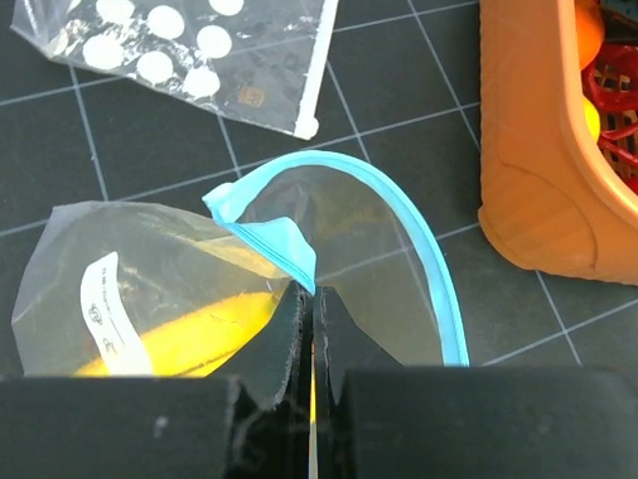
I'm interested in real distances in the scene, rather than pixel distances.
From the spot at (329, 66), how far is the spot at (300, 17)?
Straight-line distance, the spot at (329, 66) to the spot at (300, 17): 0.053 meters.
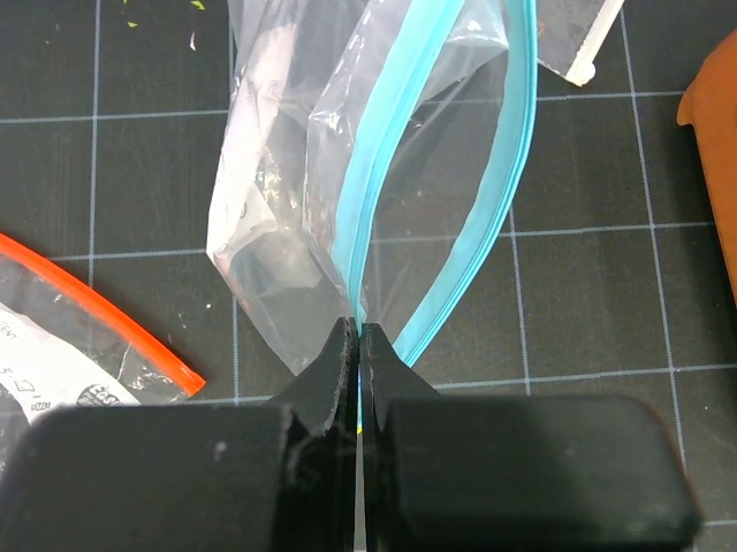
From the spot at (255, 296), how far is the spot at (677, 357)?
Straight-line distance, the spot at (255, 296) to the spot at (677, 357): 0.309 meters.
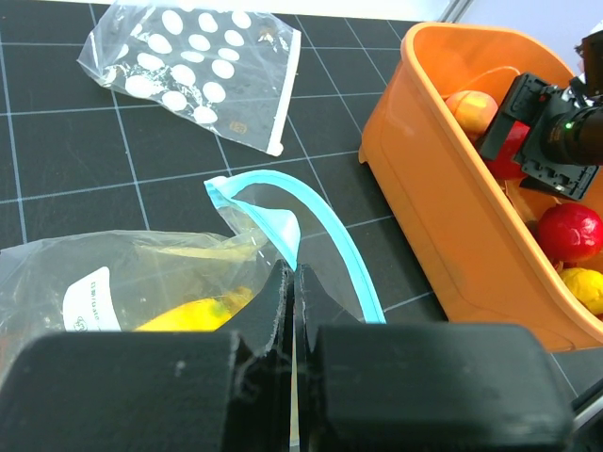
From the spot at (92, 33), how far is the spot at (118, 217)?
Straight-line distance, the spot at (92, 33) to the spot at (118, 217): 0.210 meters.
